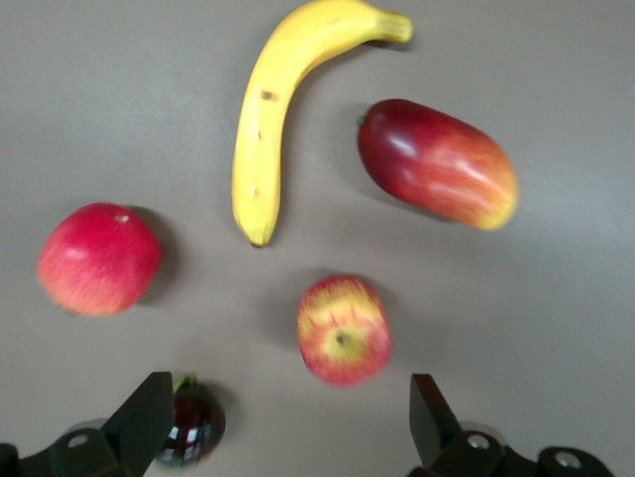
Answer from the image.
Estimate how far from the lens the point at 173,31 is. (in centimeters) Roughly 29.9 centimeters from the viewpoint.
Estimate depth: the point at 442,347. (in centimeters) About 32.9 centimeters.
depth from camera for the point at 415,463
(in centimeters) Its depth is about 34.4 centimeters.
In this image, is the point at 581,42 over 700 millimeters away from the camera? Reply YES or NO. NO
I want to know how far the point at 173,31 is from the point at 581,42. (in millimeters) Looks like 300 millimeters.
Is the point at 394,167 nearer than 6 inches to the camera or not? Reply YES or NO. NO
